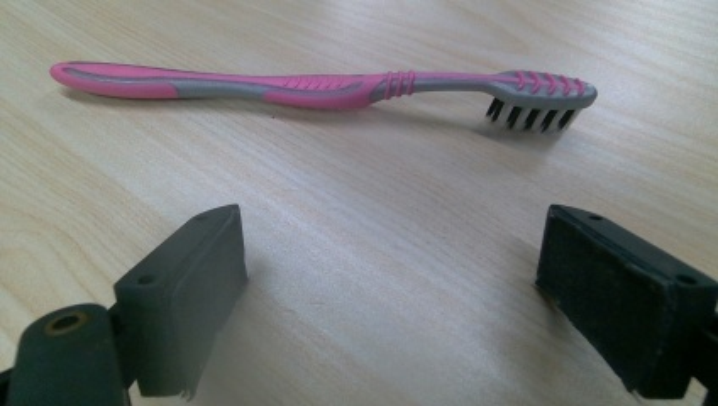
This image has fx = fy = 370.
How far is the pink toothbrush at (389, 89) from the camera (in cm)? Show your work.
True size ≈ 18.4 cm
Edges: (62, 62), (590, 106)
Size in the image = √((590 - 62)² + (106 - 62)²) = 530 px
Distance from the camera = focal length × true size / size in the image = 370 × 18.4 / 530 = 12.8 cm
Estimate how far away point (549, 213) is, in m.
0.08
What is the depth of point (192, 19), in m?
0.16
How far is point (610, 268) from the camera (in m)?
0.07
